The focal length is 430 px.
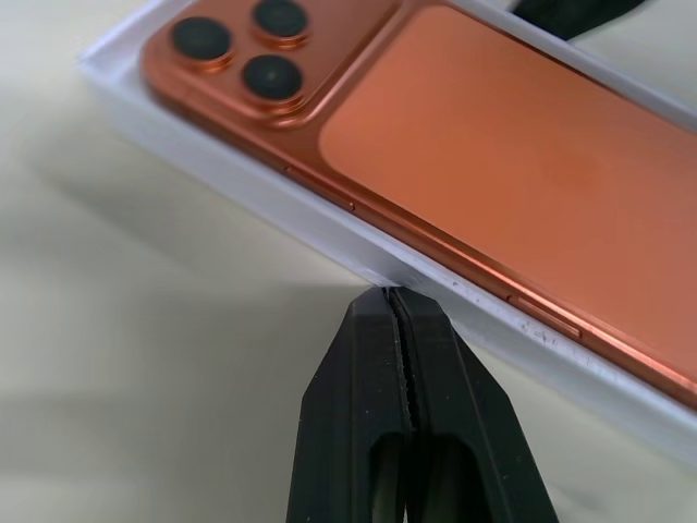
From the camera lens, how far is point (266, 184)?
91 millimetres

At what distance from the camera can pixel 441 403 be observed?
59 mm

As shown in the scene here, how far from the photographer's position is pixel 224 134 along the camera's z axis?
0.297 ft

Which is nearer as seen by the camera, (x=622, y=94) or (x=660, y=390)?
(x=660, y=390)

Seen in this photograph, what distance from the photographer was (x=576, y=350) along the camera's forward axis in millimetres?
86

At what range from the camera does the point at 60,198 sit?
99 millimetres

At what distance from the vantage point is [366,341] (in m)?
0.069

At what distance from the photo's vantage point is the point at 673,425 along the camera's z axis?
0.088 meters

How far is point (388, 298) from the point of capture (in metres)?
0.089

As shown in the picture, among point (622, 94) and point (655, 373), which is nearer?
point (655, 373)

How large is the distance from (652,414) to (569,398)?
17 mm

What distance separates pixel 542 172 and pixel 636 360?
4.4 cm

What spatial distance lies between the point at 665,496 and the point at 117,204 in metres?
0.144

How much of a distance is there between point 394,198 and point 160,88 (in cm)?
5.4

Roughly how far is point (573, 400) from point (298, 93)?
9.4 cm

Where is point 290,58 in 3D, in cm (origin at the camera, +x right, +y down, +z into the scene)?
(-1.3, -4.7, 9.7)

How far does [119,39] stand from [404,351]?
0.094 metres

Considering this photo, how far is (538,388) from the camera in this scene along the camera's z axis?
0.102m

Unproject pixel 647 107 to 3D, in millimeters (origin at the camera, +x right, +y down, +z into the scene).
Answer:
(80, -42, 114)

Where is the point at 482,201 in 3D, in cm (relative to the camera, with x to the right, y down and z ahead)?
(2.9, -1.3, 9.1)
